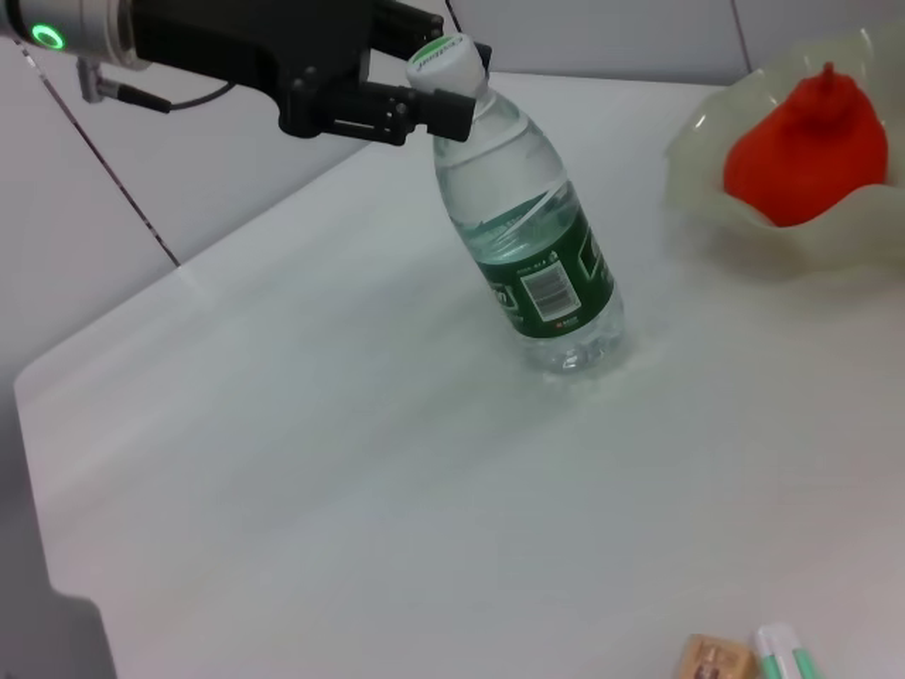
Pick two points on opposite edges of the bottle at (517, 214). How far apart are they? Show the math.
Actual span ≈ 18.8 cm
Opposite edges: (431, 42), (591, 362)
Span in the image = sqrt((591 - 431)^2 + (362 - 42)^2) = 358 px
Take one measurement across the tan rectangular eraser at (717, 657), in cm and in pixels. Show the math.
Actual span ≈ 2.3 cm
Opposite edges: (683, 657), (755, 657)
Span in the image = 755 - 683 = 72 px
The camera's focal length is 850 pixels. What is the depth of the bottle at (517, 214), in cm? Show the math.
Depth = focal length * actual span / span in the image = 850 * 18.8 / 358 = 44.6 cm
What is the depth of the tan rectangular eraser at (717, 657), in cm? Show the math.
Depth = focal length * actual span / span in the image = 850 * 2.3 / 72 = 27.2 cm
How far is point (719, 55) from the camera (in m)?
0.685
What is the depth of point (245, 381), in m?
0.627
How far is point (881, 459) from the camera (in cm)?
34.3
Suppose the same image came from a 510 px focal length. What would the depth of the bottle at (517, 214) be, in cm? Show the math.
Depth = focal length * actual span / span in the image = 510 * 18.8 / 358 = 26.8 cm
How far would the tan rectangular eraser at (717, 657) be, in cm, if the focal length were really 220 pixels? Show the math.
Depth = focal length * actual span / span in the image = 220 * 2.3 / 72 = 7.0 cm
